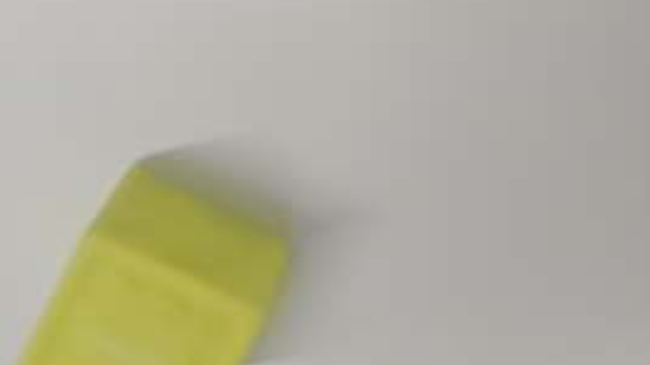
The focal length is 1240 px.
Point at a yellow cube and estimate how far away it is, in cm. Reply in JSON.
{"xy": [160, 309], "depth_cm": 33.9}
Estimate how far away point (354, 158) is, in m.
0.384
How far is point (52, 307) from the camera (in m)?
0.338
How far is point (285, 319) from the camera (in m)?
0.397
